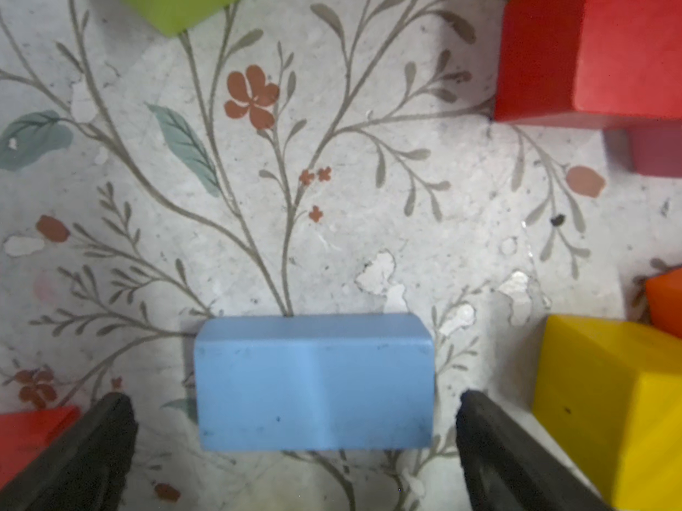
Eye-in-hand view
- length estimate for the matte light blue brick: 62mm
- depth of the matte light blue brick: 96mm
